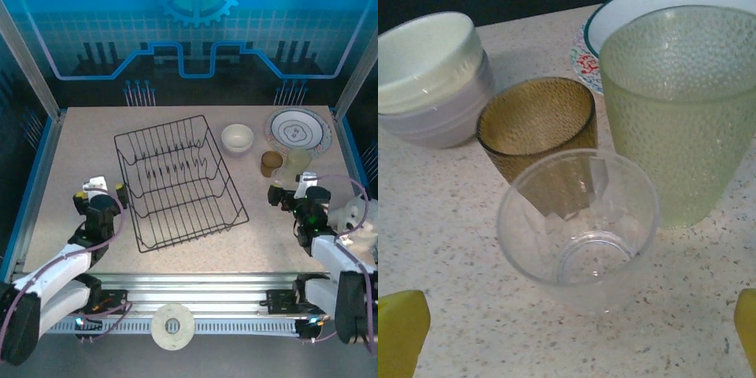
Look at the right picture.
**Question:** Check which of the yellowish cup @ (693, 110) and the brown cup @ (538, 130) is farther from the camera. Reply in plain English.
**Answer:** Checking the yellowish cup @ (693, 110) against the brown cup @ (538, 130), the farther from the camera turns out to be the brown cup.

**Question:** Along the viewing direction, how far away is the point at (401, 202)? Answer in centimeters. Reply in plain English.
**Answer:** The point at (401, 202) sits 27.6 cm from the camera.

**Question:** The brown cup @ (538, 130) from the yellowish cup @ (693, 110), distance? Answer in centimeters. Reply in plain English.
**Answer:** The vector from the brown cup @ (538, 130) to the yellowish cup @ (693, 110) has a length of 12.6 cm.

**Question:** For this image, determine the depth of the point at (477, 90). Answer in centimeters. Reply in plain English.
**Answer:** The depth of the point at (477, 90) is 26.1 cm.

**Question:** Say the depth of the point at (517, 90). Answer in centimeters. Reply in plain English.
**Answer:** The z-distance from the camera to the point at (517, 90) is 20.7 cm.

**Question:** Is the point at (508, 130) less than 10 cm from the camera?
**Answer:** No.

